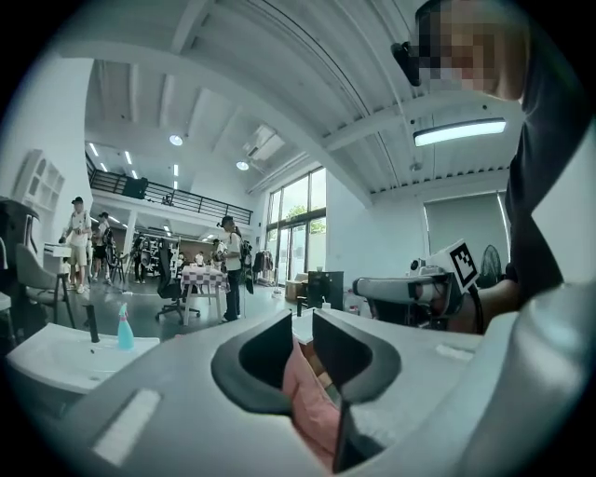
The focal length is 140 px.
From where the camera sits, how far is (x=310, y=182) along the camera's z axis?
490.7 centimetres

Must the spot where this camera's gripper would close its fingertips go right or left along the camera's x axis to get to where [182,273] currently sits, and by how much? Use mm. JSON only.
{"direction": "left", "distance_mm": 1466}

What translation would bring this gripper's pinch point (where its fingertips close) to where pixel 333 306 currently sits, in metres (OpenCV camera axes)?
(0.674, 1.265, 2.586)

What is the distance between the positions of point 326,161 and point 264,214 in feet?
16.525

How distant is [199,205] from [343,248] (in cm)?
610.7

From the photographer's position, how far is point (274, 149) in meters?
4.511

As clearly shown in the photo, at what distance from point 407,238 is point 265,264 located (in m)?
4.626

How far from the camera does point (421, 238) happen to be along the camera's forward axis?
2328 millimetres

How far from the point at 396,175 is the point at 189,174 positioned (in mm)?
7674

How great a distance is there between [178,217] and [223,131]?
12.312ft

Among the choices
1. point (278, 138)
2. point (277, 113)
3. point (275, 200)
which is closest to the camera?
point (277, 113)

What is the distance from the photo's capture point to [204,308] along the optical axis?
2129 millimetres

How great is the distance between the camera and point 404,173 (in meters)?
2.125

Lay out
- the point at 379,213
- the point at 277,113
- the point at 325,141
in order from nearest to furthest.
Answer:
the point at 277,113 < the point at 325,141 < the point at 379,213

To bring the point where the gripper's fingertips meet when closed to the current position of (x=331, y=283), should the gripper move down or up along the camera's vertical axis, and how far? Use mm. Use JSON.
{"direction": "down", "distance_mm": 793}

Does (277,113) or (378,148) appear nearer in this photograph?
(277,113)

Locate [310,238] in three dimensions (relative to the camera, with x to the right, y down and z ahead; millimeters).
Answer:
(332, -101, 4657)

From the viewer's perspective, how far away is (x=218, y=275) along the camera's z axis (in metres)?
1.735

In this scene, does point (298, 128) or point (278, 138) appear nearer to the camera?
point (298, 128)

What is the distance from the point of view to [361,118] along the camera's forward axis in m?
1.239

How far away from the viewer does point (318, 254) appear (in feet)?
14.354

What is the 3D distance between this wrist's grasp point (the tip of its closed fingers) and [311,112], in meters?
1.900

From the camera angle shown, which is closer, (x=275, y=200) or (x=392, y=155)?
(x=392, y=155)

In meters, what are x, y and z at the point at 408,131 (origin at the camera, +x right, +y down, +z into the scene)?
(1.239, -1.272, 1.122)

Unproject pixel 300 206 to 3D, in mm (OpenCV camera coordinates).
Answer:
(-11, -1346, 5181)

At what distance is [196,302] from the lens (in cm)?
234.5

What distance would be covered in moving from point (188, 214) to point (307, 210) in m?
4.945
